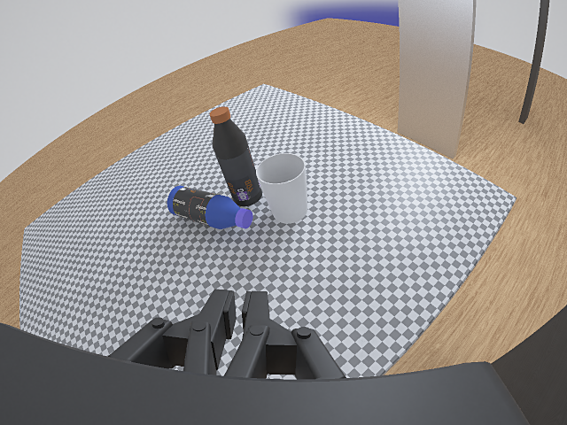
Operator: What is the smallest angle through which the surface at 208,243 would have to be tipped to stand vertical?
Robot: Approximately 90 deg
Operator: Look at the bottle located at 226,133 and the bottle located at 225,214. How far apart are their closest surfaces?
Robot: Approximately 1.5 centimeters
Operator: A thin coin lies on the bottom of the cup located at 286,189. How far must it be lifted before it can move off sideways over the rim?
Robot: Approximately 8.6 centimeters
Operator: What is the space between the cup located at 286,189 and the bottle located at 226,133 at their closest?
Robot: Approximately 2.8 centimeters
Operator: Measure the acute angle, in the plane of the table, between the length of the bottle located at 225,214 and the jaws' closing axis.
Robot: Approximately 25 deg
